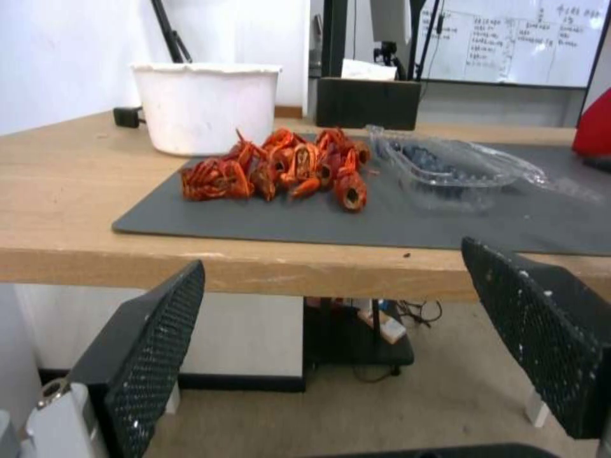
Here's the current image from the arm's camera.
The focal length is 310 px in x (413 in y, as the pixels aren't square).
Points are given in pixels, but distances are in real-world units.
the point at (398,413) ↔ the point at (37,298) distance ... 132.3cm.
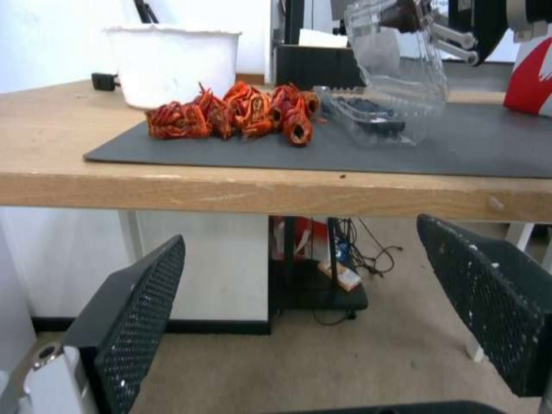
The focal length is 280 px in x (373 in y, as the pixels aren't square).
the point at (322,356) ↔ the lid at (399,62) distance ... 100.7cm.
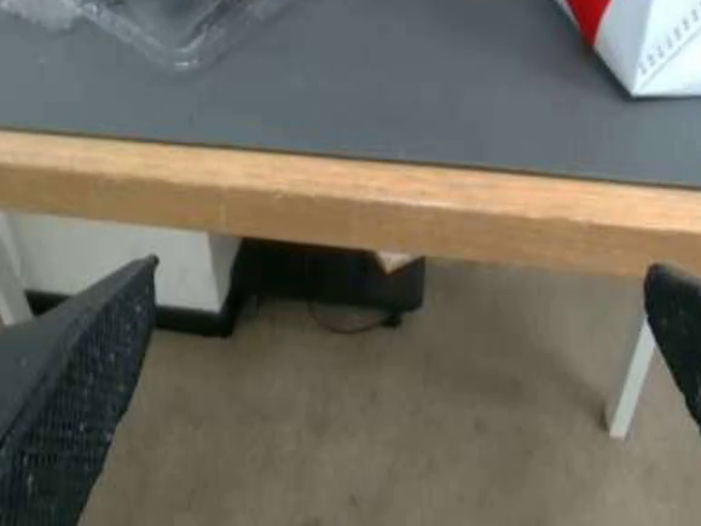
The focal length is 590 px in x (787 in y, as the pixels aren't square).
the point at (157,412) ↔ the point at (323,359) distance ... 36.2cm.
